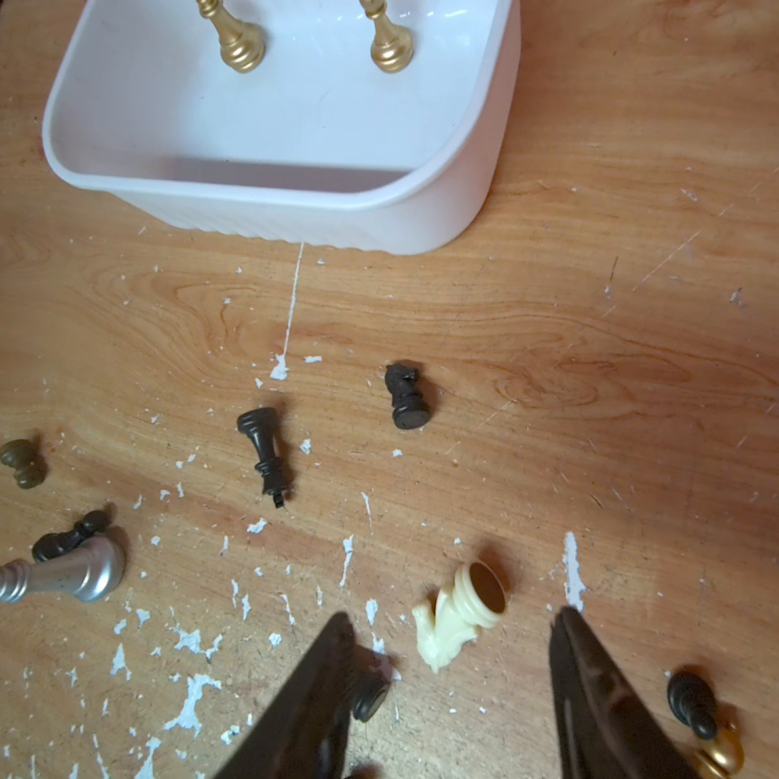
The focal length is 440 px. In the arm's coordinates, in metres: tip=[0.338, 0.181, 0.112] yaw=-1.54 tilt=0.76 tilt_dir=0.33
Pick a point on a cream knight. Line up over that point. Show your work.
Cream knight: pixel (477, 593)
Spot straight below the gripper: (521, 573)
Offset right in the image ≈ -0.014 m
Offset up in the image ≈ -0.005 m
Image right, in the arm's axes = (cos(yaw), sin(yaw)) = (cos(-1.54), sin(-1.54)) = (0.031, -1.000)
Image up, in the arm's axes = (-sin(yaw), cos(yaw)) = (1.000, 0.031)
Move = offset right × image right + offset up × image up = -0.014 × (0.031, -1.000) + (-0.005) × (1.000, 0.031) = (-0.005, 0.014) m
Goal = tip + move = (0.338, 0.181) + (-0.005, 0.014) = (0.333, 0.195) m
Length of the move = √((-0.005)² + 0.014²) = 0.015 m
Lined up before the move (within 0.02 m)? 0.015 < 0.02, so yes
